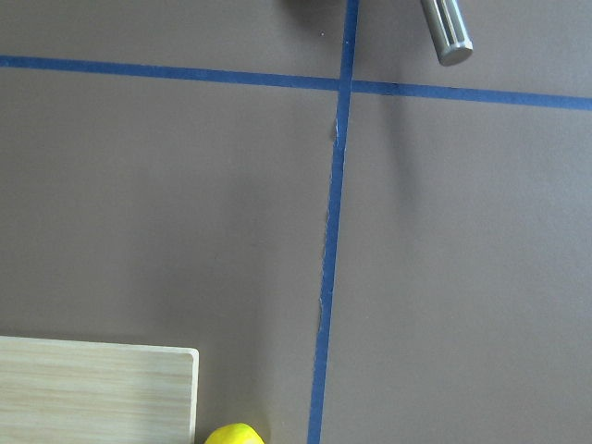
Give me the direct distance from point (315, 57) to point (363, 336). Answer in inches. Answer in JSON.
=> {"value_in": 9.2}
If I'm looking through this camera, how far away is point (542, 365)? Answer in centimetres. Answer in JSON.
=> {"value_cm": 34.0}
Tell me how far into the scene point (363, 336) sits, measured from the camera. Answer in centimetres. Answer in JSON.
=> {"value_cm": 34.5}
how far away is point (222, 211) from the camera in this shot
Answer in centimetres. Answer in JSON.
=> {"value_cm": 35.4}
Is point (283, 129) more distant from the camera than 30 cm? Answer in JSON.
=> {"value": true}
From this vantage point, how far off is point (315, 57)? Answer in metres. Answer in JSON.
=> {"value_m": 0.357}
